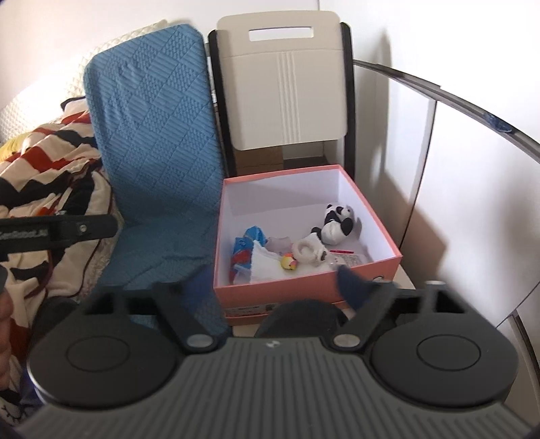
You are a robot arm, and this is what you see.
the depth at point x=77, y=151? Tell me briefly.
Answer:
The camera is separated from point x=77, y=151 by 26.2 inches.
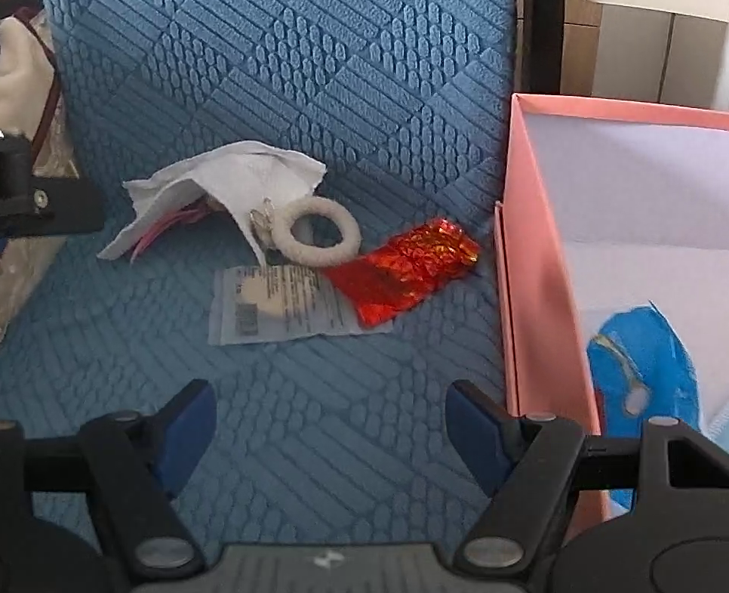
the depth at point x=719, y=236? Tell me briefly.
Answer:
The camera is separated from point x=719, y=236 by 14.7 inches.
